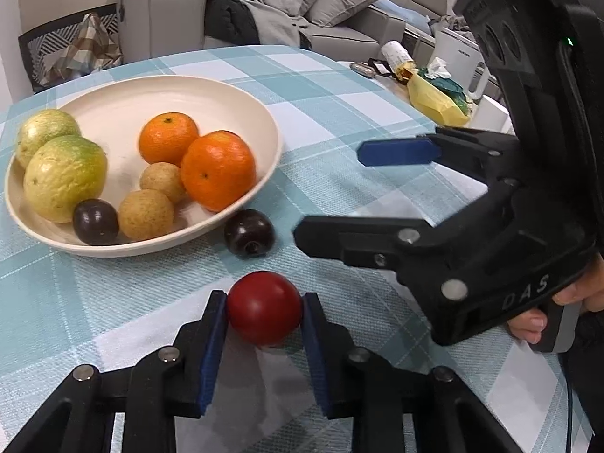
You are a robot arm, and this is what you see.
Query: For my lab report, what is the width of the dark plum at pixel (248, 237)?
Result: 2.6 centimetres
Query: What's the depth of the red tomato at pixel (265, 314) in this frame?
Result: 10.5 centimetres
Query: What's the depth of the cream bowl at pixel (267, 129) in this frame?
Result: 19.8 centimetres
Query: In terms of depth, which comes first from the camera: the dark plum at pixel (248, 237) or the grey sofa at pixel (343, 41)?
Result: the dark plum
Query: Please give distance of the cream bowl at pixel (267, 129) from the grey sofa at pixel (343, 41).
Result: 120.0 centimetres
